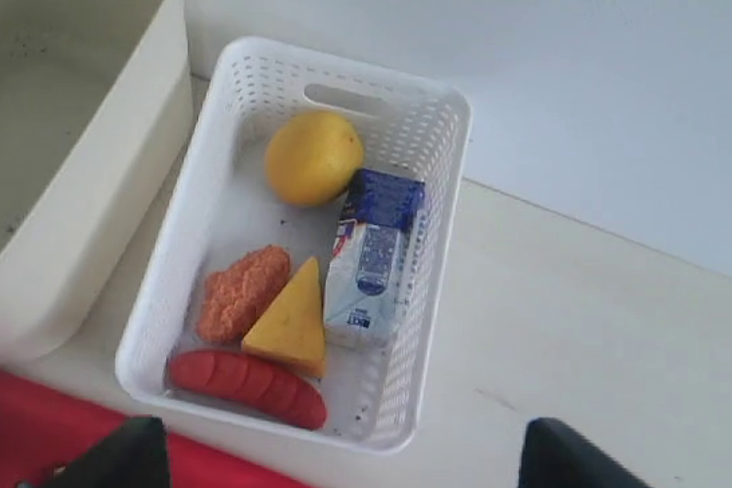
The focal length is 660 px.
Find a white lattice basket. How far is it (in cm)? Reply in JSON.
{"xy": [412, 119], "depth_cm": 40.6}
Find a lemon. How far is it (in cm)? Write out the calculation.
Pixel: (313, 156)
Edges: (277, 193), (348, 122)
Size in the image = sqrt((348 - 277)**2 + (193 - 122)**2) = 100 px
Physical size ~ 6.2 cm
Depth = focal length * physical size / size in the image = 660 * 6.2 / 100 = 40.9 cm
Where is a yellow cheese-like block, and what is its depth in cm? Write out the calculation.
Pixel: (286, 334)
Edges: (281, 361), (317, 262)
Size in the image = sqrt((317 - 281)**2 + (361 - 262)**2) = 105 px
Physical size ~ 6.3 cm
Depth = focal length * physical size / size in the image = 660 * 6.3 / 105 = 39.6 cm
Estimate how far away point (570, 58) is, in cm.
33.1
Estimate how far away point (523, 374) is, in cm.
41.9
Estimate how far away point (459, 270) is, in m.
0.441
